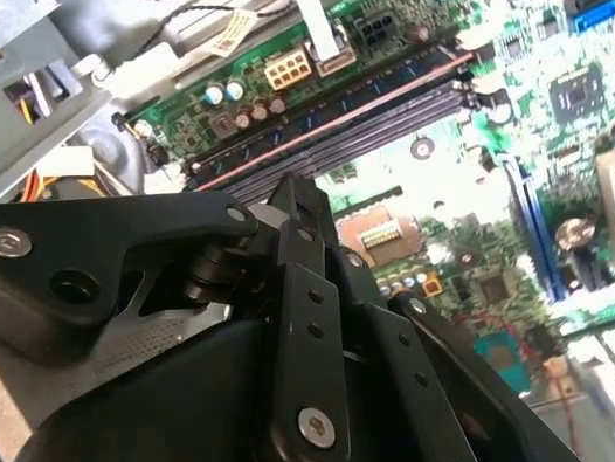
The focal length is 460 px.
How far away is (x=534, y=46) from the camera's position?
204 millimetres

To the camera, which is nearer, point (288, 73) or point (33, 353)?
point (33, 353)

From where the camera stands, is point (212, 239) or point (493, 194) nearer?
point (212, 239)

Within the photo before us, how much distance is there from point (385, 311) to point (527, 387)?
226mm

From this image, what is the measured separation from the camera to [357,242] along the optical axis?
0.859 ft

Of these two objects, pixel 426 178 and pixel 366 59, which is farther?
pixel 426 178

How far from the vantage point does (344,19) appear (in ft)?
0.646

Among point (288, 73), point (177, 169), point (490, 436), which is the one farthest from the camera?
point (177, 169)

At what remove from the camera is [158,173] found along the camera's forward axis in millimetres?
241

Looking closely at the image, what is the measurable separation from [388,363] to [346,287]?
0.030 metres

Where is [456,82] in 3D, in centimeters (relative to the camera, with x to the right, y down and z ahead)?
(6.6, -6.6, 20.6)

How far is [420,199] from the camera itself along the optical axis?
24.8cm

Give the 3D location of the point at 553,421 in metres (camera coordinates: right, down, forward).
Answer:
(0.136, 0.106, 0.263)

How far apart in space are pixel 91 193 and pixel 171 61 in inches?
3.76

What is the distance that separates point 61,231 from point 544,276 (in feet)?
0.866

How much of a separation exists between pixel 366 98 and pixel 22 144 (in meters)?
0.130

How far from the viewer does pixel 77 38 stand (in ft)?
0.707

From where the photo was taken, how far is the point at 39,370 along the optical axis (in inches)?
2.51

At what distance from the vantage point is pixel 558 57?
0.206 meters

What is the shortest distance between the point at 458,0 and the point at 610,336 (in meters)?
0.228

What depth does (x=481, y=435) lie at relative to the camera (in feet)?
0.314

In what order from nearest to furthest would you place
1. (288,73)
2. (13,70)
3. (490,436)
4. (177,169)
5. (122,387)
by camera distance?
1. (122,387)
2. (490,436)
3. (13,70)
4. (288,73)
5. (177,169)

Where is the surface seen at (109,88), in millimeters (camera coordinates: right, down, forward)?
(-95, -68, 215)
